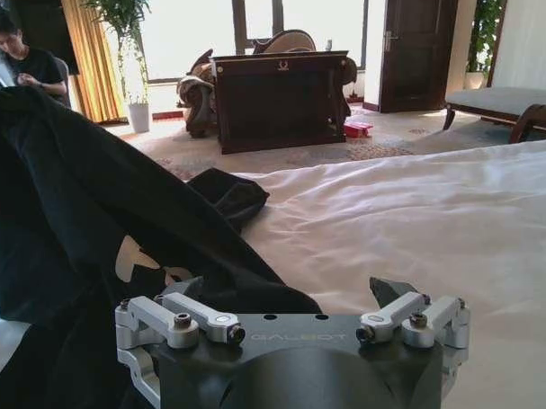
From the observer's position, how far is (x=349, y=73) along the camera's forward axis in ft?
10.976

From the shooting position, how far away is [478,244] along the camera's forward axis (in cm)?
37.1

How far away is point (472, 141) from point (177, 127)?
3169mm

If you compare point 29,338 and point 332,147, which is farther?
point 332,147

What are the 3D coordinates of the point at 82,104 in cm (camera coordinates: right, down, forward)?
(-230.2, -120.7, 420.0)

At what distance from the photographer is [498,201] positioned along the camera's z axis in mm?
463

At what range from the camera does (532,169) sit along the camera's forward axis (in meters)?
0.589

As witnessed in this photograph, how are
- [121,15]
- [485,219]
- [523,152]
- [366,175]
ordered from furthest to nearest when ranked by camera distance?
[121,15] > [523,152] > [366,175] > [485,219]

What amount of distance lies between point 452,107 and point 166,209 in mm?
3701

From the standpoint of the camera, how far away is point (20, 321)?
0.971 feet

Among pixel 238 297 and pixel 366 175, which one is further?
pixel 366 175

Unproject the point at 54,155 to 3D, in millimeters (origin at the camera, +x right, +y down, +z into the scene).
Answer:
(-209, -47, 332)

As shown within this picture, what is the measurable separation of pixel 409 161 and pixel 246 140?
2.607 metres

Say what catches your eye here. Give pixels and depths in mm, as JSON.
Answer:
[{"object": "black shirt", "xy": [68, 191], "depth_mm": 315}]

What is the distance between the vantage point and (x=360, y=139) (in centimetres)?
338.2

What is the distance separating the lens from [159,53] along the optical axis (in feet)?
14.637

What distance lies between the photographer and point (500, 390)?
227 millimetres

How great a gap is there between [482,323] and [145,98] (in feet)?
14.885
